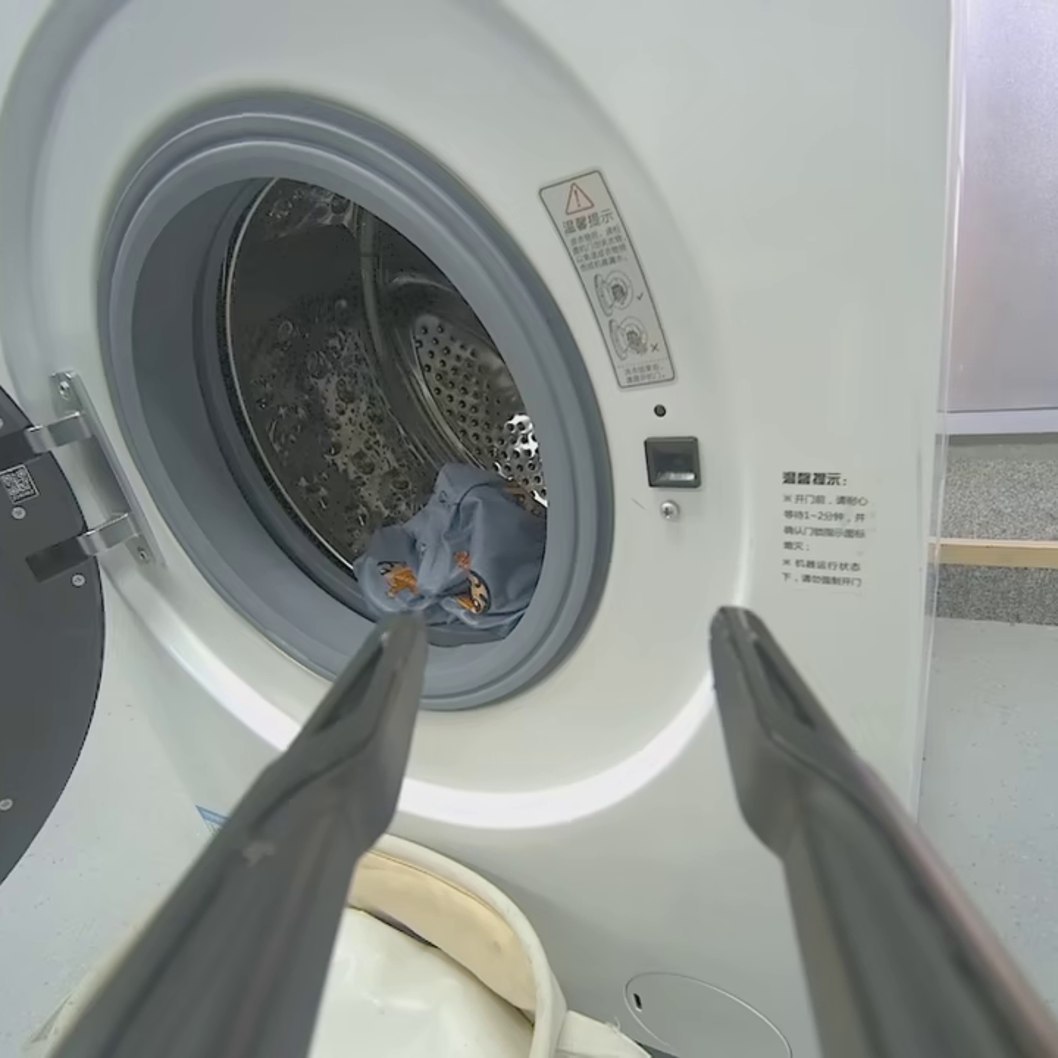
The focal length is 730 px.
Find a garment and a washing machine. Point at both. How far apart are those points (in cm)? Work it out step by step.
Garment: pixel (450, 563), depth ~ 48.9 cm
Washing machine: pixel (340, 244), depth ~ 67.3 cm
Difference across the image ~ 31.7 cm
Depth difference = 67.3 - 48.9 = 18.4 cm
Straight-line distance = sqrt(difference across the image**2 + depth difference**2) = sqrt(31.7**2 + 18.4**2) = 36.7 cm
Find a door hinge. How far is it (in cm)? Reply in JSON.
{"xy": [65, 435], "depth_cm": 47.1}
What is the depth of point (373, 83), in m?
0.290
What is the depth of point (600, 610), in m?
0.369
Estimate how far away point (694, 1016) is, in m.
0.459
